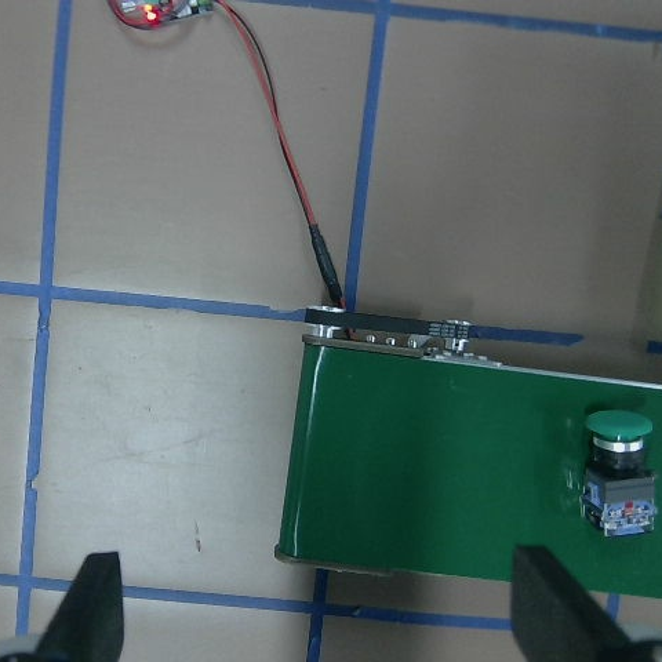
### How far the fingers are from the green-capped button?
[1] 23 cm [2] 35 cm
2

